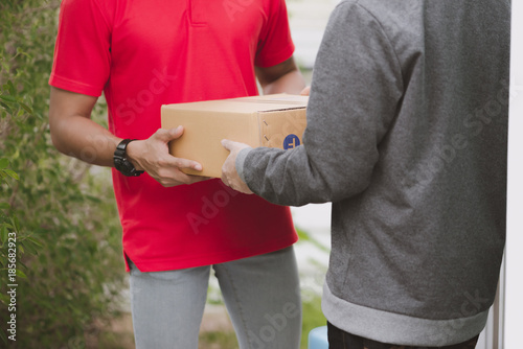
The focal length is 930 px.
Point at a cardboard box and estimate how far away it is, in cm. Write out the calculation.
Location: (234, 126)
Endpoints: (162, 128), (304, 115)
Apparent span = √((304 - 162)² + (128 - 115)²) = 143 px
True span ≈ 30.4 cm
Depth = focal length · true span / apparent span = 930 · 30.4 / 143 = 197.7 cm
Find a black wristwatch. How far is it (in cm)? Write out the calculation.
Location: (123, 160)
Endpoints: (119, 143), (129, 176)
Apparent span = √((129 - 119)² + (176 - 143)²) = 34 px
True span ≈ 7.8 cm
Depth = focal length · true span / apparent span = 930 · 7.8 / 34 = 213.4 cm
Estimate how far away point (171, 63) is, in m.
2.160
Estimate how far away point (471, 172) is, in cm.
174.6
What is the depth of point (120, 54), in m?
2.160
